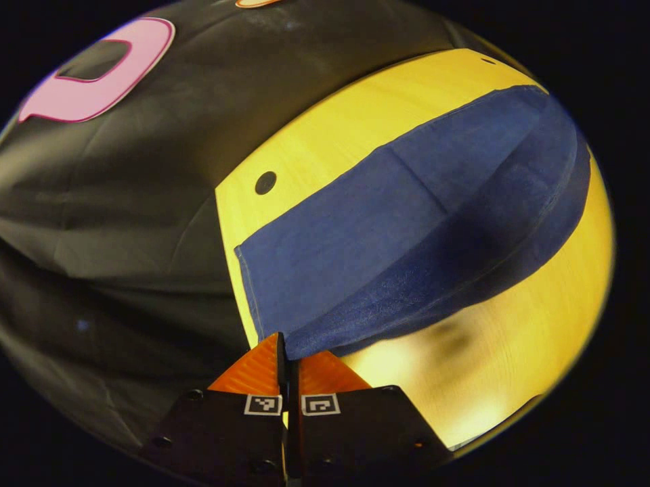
Estimate the distance that separates the surface at (x=395, y=179) and the surface at (x=351, y=179). Round it.
Answer:
around 6 centimeters
Estimate the distance that separates the surface at (x=120, y=295) and the surface at (x=187, y=324). Round it.
Answer:
around 25 centimeters
how far apart the surface at (x=271, y=122) and the surface at (x=282, y=370)
Round it.
Answer:
around 45 centimeters
in the picture how much farther away the surface at (x=206, y=173) is than the surface at (x=282, y=370)
Round it.
Answer:
around 30 centimeters
Camera distance of the surface at (x=187, y=324)? Round it.
Answer:
around 55 centimeters
Give me the depth of the surface at (x=271, y=122). Round it.
Answer:
around 36 centimeters
Need the farther of the surface at (x=120, y=295) and the surface at (x=351, y=179) from the camera.
Answer:
the surface at (x=120, y=295)
I'd like the distance from the camera to the surface at (x=395, y=179). Round it.
Answer:
around 24 centimeters
